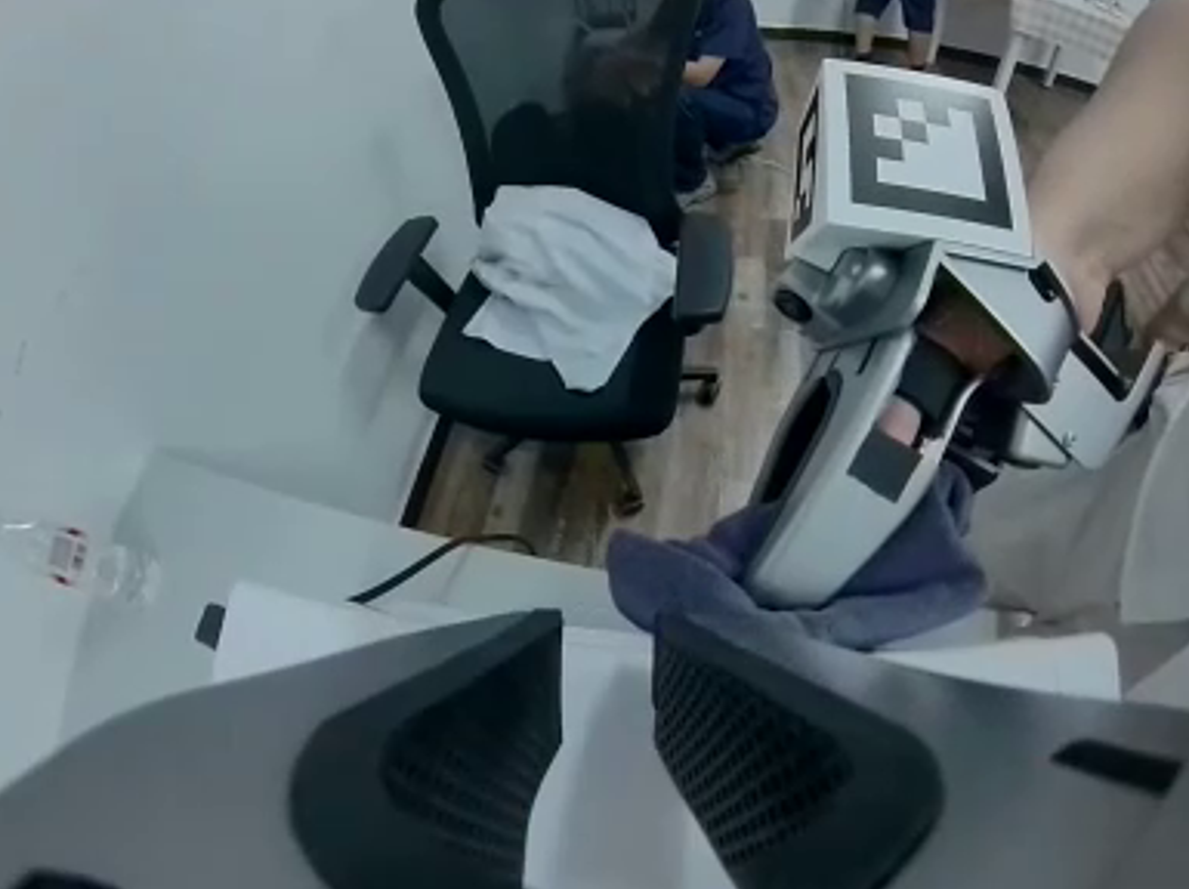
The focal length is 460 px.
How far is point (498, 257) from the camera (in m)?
0.942
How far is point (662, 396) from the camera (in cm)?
84.8
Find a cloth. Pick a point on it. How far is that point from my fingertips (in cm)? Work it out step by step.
Where the fingertips would meet: pixel (641, 612), depth ≈ 11.0 cm
Cloth: pixel (579, 270), depth ≈ 88.2 cm
Forward = object depth - fingertip depth = 88.2 - 11.0 = 77.2 cm
Right of the fingertips ≈ -6.7 cm
Down from the fingertips ≈ -30.3 cm
Distance = √(forward² + right² + down²) = √(77.2² + (-6.7)² + (-30.3)²) = 83.2 cm
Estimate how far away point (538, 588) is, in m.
0.371
